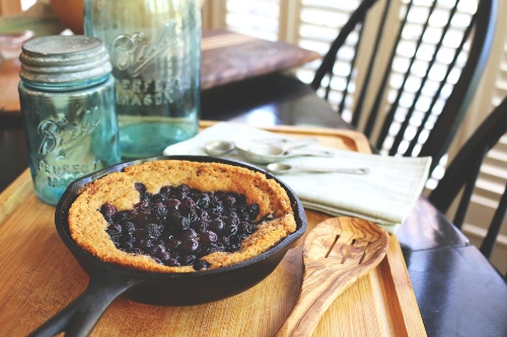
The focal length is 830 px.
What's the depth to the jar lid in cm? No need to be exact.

Looks like 59 cm.

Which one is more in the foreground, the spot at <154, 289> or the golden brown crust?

The spot at <154, 289> is nearer.

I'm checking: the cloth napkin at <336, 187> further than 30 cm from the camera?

Yep

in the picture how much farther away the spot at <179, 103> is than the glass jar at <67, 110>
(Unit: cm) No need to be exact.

Roughly 11 cm farther from the camera.

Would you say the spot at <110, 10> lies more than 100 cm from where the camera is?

Nope

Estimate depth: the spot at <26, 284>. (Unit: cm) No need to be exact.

57 cm, roughly.

